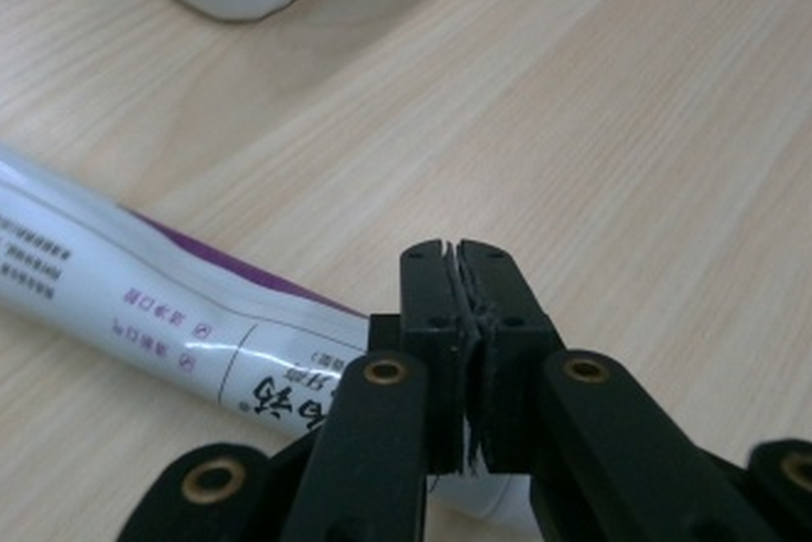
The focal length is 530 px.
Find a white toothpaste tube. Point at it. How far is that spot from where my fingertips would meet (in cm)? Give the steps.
Where the fingertips would meet: at (455, 283), depth ~ 11.4 cm
White toothpaste tube: at (11, 231), depth ~ 12.5 cm
Forward = object depth - fingertip depth = 12.5 - 11.4 = 1.1 cm
Right of the fingertips ~ -10.4 cm
Down from the fingertips ~ -1.1 cm
Distance = sqrt(forward**2 + right**2 + down**2) = sqrt(1.1**2 + (-10.4)**2 + (-1.1)**2) = 10.5 cm
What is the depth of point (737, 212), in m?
0.159
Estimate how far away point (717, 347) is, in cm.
13.9
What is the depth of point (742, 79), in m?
0.184
